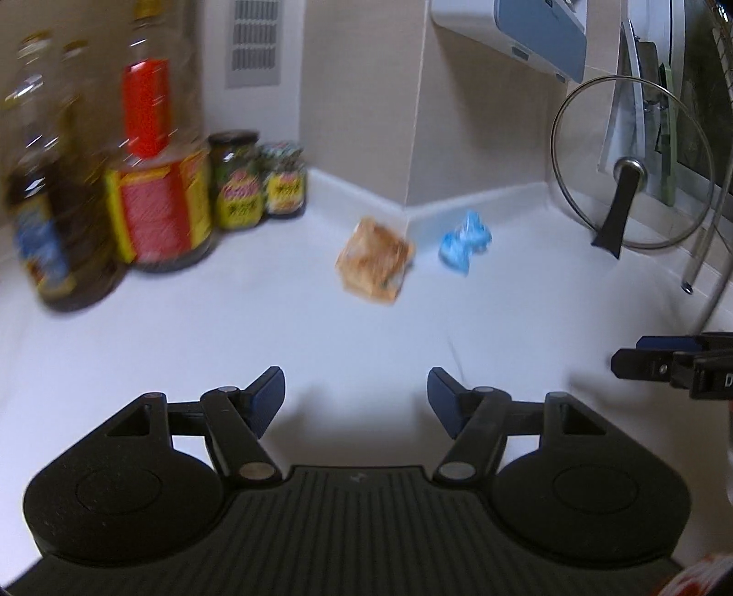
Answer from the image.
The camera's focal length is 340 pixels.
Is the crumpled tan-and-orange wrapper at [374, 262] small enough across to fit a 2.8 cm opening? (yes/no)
No
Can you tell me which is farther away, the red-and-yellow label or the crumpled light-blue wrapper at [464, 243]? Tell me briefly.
The crumpled light-blue wrapper is the farther one.
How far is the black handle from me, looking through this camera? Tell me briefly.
Maybe 38 cm.
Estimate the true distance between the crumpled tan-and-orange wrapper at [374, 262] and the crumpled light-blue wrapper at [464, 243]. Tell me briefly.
Close to 13 cm.
